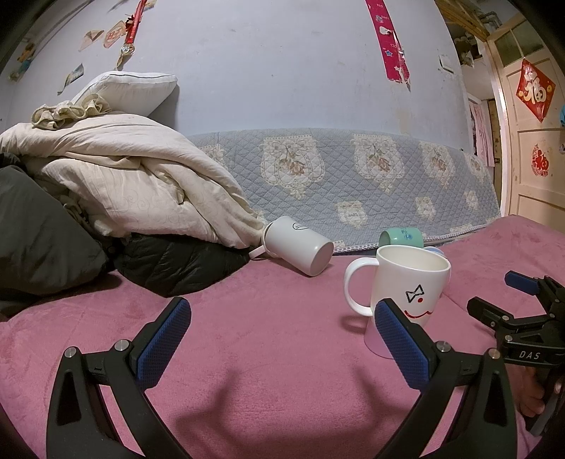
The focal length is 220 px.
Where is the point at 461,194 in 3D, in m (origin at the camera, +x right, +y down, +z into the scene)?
(0.721, -0.164, 0.633)

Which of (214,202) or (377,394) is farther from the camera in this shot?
(214,202)

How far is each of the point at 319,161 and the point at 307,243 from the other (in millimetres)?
353

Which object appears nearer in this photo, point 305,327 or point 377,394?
point 377,394

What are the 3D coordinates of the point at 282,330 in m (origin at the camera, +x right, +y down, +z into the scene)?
(0.002, 0.108, 0.231)

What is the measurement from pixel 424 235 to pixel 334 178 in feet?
1.135

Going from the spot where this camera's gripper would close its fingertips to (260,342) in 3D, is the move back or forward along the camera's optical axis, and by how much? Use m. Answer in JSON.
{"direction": "forward", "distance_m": 0.079}

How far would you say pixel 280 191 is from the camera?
0.622 meters

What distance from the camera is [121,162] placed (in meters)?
0.284

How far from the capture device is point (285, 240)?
15.54 inches

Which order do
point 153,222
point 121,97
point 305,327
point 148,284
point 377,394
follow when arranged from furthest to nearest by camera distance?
point 121,97, point 148,284, point 153,222, point 305,327, point 377,394

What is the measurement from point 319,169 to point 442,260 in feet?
1.668

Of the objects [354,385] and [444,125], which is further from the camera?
[444,125]

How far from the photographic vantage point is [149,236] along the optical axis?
0.295 metres

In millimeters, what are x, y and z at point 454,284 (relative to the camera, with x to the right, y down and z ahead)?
(349, 98, 326)

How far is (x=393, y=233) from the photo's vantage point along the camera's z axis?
0.447 meters

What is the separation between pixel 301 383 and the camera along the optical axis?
0.154m

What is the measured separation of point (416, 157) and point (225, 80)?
743mm

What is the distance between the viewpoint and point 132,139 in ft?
0.965

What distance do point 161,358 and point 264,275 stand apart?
12.39 inches

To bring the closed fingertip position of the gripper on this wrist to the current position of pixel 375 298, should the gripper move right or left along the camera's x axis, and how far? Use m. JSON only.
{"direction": "right", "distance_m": 0.088}

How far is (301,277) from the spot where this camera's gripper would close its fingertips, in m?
0.258

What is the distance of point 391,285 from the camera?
0.548ft

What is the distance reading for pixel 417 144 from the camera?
63.6 centimetres

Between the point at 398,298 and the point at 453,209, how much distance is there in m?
0.736

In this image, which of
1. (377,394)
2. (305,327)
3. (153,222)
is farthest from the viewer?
(153,222)

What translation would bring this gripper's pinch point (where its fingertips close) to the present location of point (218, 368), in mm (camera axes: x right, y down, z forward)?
(-58, 88, 37)
